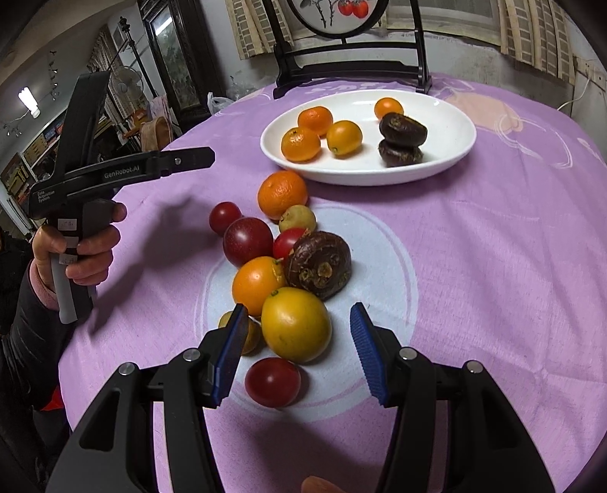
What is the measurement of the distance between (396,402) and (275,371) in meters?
0.064

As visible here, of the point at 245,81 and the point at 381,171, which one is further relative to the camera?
the point at 245,81

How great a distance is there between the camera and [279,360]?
111mm

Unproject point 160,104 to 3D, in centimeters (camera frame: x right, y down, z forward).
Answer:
(-114.8, -115.1, 139.6)

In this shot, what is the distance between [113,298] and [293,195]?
226 millimetres

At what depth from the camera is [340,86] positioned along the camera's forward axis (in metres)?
0.429

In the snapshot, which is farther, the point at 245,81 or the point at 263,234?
the point at 245,81

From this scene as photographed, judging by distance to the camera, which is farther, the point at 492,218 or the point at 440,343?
the point at 492,218

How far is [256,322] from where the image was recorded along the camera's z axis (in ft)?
0.456

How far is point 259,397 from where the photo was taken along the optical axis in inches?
3.89

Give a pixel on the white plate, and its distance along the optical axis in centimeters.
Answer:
(451, 159), 15.3 centimeters

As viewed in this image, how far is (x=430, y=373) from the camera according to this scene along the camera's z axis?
62 millimetres

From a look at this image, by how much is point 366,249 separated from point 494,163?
196mm

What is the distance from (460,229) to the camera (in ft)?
0.502

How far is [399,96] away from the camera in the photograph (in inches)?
11.21

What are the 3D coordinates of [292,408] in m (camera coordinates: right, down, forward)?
(-0.006, 0.090, 0.109)

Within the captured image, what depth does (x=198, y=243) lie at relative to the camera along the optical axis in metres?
0.215

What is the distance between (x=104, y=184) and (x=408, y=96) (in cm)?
37.7
